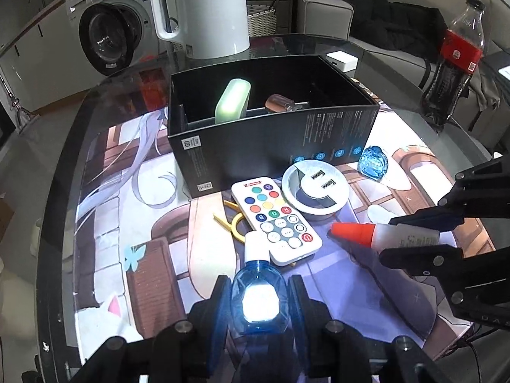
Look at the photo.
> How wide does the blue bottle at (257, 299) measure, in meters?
I'd say 0.027 m.
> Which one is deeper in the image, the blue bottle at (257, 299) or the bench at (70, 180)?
The bench is the more distant one.
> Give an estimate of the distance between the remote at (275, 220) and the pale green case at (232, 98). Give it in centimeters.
roughly 9.6 cm
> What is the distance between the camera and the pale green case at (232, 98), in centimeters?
Around 15.3 cm.
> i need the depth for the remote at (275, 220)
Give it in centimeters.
The remote at (275, 220) sits about 17.6 cm away.
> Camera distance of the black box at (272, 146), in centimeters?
Somewhere near 18.1 cm.
